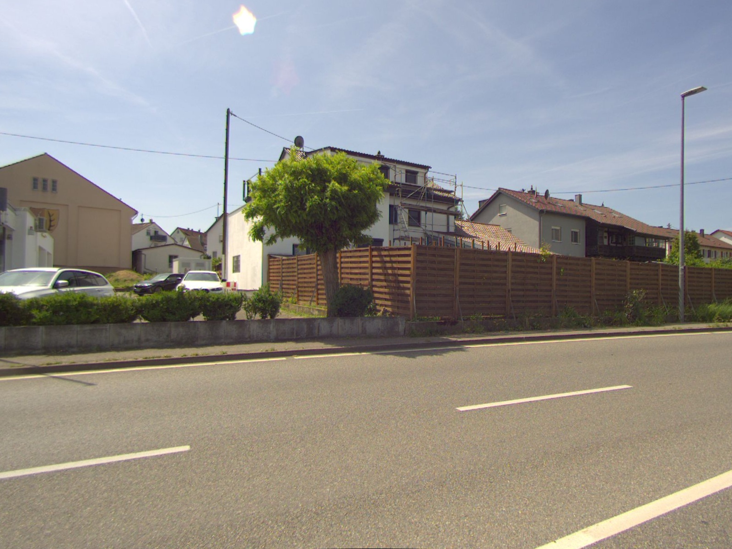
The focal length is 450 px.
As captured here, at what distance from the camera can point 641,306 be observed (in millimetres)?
15082

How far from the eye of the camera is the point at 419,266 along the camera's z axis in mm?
11359

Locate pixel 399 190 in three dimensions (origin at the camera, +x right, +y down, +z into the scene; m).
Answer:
(2.20, -5.30, 29.66)

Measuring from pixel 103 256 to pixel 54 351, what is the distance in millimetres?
46636

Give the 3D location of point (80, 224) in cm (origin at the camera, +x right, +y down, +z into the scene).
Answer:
(-2948, -499, 4736)

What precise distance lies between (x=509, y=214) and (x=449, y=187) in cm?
1304

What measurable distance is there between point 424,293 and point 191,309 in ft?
18.0

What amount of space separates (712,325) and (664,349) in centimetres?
679

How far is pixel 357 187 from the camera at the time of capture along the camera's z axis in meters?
10.2

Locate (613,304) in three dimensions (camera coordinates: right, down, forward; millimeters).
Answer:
(8406, 979, 15077)

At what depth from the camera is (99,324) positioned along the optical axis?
27.5 feet

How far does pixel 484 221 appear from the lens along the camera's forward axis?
1444 inches

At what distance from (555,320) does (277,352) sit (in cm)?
875

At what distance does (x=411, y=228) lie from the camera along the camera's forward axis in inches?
1213

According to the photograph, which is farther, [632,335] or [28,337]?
[632,335]

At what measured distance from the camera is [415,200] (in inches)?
1221

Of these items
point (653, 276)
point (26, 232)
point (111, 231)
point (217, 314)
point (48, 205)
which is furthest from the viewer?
point (111, 231)

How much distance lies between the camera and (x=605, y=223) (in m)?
42.6

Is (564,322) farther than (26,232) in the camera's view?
No

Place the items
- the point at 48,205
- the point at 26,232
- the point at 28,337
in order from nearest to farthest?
the point at 28,337, the point at 26,232, the point at 48,205

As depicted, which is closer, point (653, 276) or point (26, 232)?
point (653, 276)

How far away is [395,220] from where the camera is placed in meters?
30.2

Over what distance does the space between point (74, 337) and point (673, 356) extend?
37.2 feet
